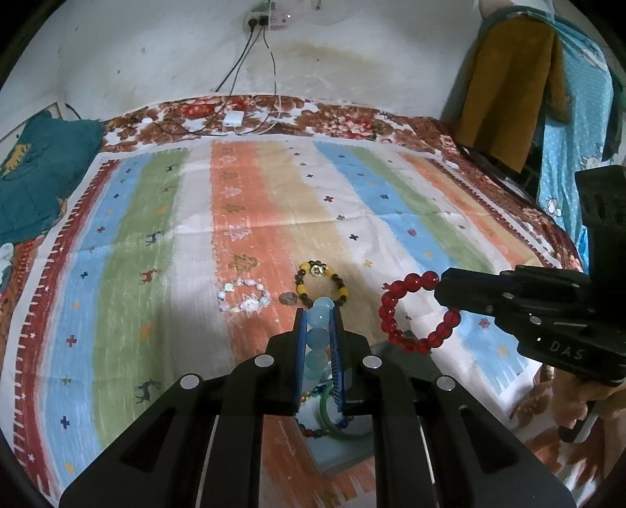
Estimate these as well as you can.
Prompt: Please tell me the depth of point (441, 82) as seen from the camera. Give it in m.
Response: 0.960m

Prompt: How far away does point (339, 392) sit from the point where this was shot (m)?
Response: 0.069m

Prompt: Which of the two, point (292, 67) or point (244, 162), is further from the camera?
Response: point (292, 67)

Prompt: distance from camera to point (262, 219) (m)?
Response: 0.404m

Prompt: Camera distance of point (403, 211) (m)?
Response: 0.512m

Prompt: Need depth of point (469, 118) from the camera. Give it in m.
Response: 0.919m

